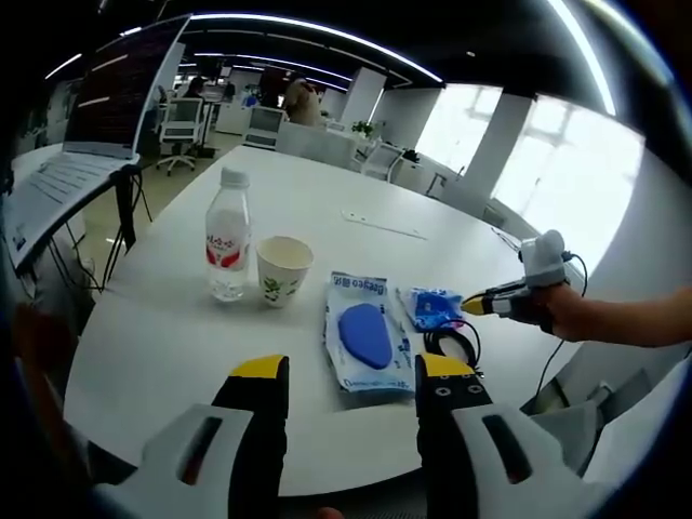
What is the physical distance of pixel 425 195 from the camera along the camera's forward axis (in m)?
3.334

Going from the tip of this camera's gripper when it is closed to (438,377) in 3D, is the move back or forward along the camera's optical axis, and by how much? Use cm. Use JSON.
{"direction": "back", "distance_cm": 3.9}

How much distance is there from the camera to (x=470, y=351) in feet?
1.141

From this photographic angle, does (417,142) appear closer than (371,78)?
Yes

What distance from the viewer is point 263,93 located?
2.447 m

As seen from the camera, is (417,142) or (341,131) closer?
(341,131)

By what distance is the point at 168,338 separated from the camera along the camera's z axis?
0.192m

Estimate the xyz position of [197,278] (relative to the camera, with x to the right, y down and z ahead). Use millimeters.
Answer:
(-230, 30, 281)

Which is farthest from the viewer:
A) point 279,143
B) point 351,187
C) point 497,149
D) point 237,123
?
point 237,123

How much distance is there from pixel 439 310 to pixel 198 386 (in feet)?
1.342

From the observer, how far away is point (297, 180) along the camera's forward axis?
0.751 m

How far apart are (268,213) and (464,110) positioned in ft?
13.870

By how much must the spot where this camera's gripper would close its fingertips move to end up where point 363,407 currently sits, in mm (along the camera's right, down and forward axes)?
(15, 123, 102)

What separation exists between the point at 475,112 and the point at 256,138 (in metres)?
3.435

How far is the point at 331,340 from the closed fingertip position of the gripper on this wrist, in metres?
0.170

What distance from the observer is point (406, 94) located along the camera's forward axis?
4768 mm

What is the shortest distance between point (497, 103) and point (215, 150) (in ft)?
14.678

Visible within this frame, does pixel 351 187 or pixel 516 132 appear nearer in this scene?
pixel 351 187

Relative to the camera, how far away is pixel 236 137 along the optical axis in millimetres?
4079

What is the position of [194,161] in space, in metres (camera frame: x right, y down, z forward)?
(-2.248, -1.369, 2.449)

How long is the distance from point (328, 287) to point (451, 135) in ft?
13.700

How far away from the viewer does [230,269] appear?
24.1 centimetres

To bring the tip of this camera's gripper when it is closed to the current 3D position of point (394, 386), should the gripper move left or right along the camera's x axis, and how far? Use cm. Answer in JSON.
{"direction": "right", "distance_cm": 5.2}

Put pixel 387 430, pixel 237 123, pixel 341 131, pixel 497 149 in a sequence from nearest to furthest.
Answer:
pixel 387 430 < pixel 497 149 < pixel 341 131 < pixel 237 123

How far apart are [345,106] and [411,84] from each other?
186.0 centimetres

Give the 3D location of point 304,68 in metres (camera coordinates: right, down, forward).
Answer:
(-1.360, -5.322, 4.665)

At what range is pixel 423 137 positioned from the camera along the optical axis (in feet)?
13.447
